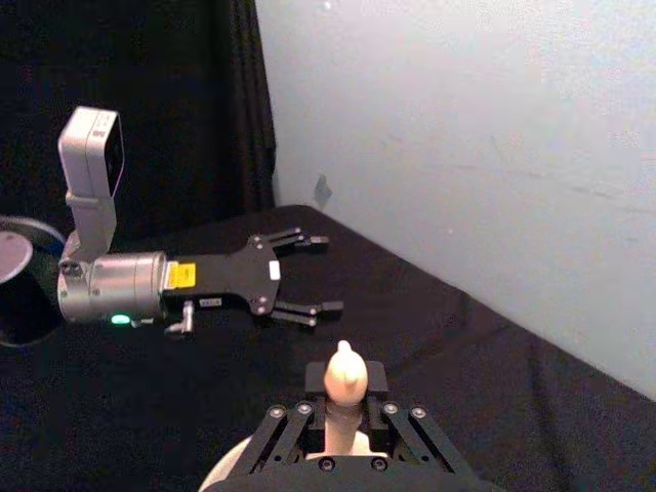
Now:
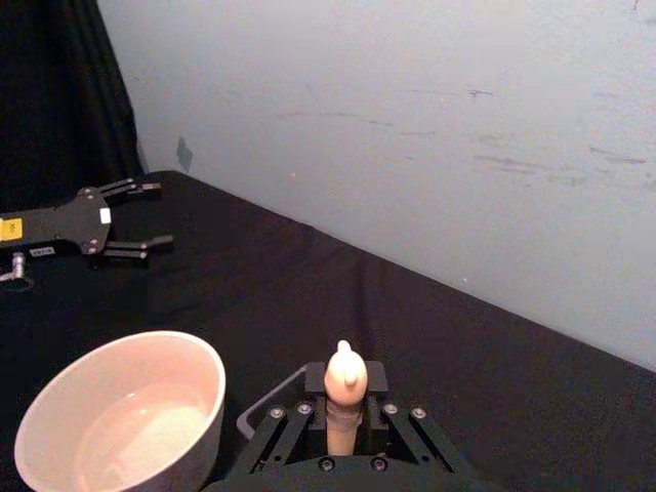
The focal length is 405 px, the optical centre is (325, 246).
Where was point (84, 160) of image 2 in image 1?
[224, 186]
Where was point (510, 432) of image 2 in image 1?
out of view
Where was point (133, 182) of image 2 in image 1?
[301, 233]
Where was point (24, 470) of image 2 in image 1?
out of view
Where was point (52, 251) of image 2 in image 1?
[219, 303]
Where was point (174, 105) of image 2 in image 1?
[321, 142]
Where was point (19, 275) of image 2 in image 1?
[189, 327]
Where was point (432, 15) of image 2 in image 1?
out of view
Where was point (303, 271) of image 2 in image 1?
[463, 348]
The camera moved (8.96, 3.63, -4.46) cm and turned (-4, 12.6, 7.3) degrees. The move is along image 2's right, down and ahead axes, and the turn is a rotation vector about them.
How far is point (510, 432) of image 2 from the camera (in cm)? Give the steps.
In image 1: out of view, so can't triangulate
Estimated depth ≈ 32.4 cm
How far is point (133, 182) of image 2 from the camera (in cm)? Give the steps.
In image 1: (301, 233)
Lens distortion: small
Without the rotation = (301, 233) rotated by (4, -12.6, -7.3) degrees = (205, 213)
Parallax in x = 205 - 133 = 72 px
Pixels from centre = 205 - 325 = -120 px
Depth = (focal length * move right - pixels from centre * move ahead) / parallax = (405 * 8.96 - (-120) * (-4.46)) / 72 = (3628.8 - 535.2) / 72 = 3093.6 / 72 = 43.0 cm
